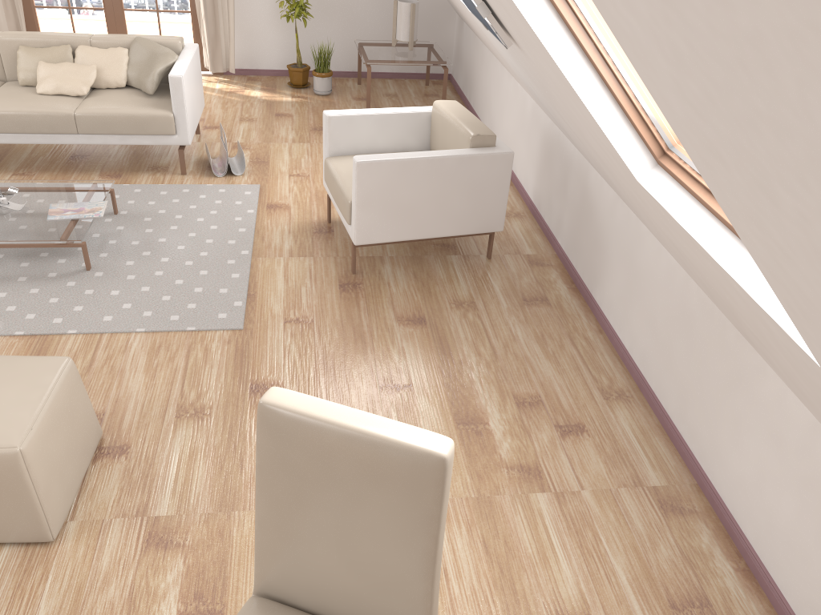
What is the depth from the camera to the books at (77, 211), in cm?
364.6
